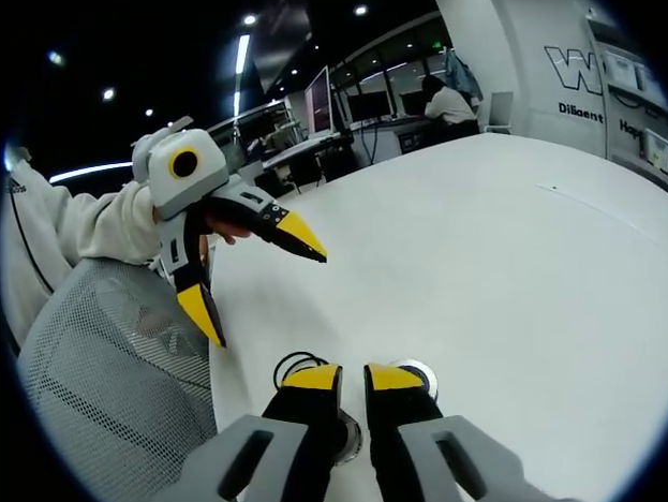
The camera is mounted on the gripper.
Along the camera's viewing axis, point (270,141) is 3337mm out.
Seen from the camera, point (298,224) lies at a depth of 180mm.
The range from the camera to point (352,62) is 3222mm.
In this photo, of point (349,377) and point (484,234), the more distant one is point (484,234).
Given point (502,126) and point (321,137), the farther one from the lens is point (502,126).
